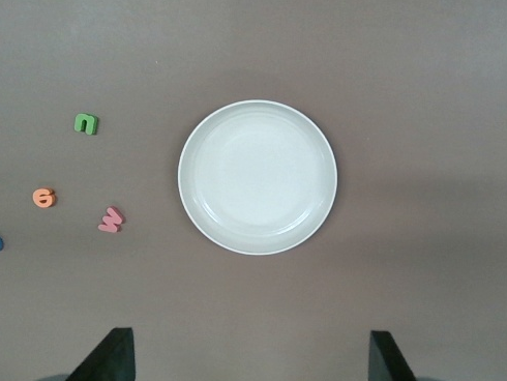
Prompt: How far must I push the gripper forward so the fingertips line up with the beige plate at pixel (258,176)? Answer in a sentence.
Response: The remaining forward travel before the fingers are even with the beige plate is 36.3 cm.

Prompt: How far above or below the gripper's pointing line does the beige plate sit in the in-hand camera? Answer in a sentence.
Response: According to the wrist camera, the beige plate sits relative to the claw's center line at 4.1 cm up.

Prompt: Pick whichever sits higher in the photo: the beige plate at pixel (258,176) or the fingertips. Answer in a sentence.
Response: In the photo, the beige plate at pixel (258,176) appears higher than the fingertips.

